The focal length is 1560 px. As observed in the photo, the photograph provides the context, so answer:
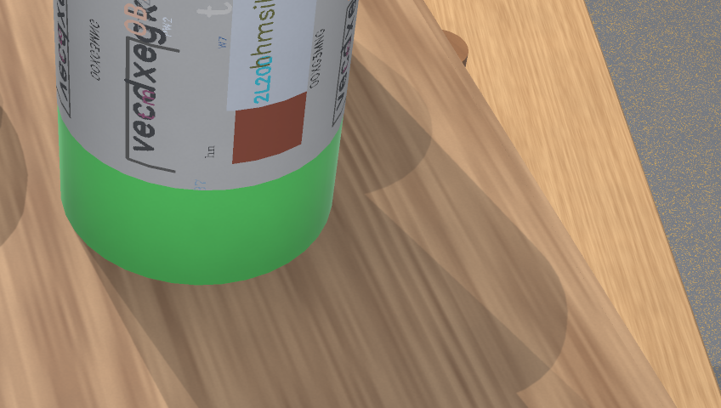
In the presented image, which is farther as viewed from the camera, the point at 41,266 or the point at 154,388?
the point at 41,266

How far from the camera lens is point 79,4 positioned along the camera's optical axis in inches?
16.49

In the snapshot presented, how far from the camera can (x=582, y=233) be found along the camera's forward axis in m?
1.026

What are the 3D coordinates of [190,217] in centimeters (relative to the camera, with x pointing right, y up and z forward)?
(-5.0, -0.4, 45.4)

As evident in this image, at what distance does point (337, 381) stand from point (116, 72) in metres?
0.110

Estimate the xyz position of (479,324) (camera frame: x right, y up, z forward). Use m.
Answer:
(0.036, -0.037, 0.475)

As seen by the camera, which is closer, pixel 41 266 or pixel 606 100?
pixel 41 266

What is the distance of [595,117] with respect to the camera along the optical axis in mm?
1114

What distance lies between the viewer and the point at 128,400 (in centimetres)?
44.0

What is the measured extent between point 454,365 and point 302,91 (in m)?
0.095

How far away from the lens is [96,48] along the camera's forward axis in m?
0.423

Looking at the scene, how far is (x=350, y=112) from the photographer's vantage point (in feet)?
1.772

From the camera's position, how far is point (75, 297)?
1.526ft

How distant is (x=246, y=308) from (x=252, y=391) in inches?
1.25

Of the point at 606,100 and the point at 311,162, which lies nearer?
the point at 311,162

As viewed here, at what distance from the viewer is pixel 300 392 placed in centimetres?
44.8

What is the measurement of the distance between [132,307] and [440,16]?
0.749 metres

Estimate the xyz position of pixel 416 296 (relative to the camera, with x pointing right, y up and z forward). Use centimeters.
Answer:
(1.7, -2.9, 48.1)

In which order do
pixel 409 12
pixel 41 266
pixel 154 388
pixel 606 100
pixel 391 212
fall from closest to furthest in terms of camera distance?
1. pixel 154 388
2. pixel 41 266
3. pixel 391 212
4. pixel 409 12
5. pixel 606 100

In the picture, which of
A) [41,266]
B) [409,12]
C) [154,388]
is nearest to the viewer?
[154,388]

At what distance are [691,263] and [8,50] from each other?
1.546m

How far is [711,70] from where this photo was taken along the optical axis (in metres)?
2.282

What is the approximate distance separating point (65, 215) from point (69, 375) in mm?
65
